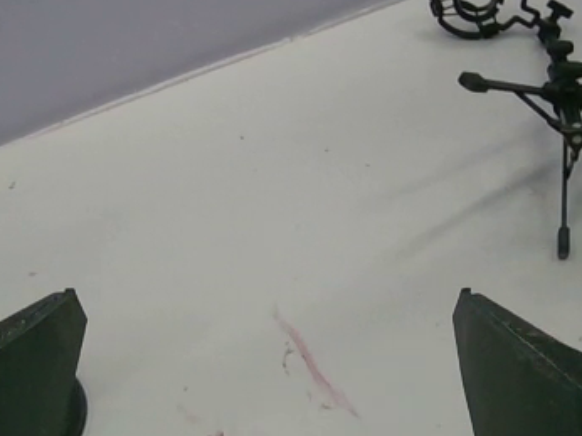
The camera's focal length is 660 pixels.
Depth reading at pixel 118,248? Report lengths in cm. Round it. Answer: Approx. 57 cm.
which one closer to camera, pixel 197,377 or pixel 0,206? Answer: Pixel 197,377.
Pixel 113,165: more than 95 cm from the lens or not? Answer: No.
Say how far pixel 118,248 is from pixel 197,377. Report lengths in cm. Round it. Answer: Approx. 16 cm.
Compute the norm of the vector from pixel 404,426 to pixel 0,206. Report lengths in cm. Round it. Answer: Approx. 44 cm.
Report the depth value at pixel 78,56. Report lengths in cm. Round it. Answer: Approx. 69 cm.
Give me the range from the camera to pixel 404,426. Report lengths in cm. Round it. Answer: Approx. 42 cm.
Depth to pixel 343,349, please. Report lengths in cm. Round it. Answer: Approx. 46 cm.
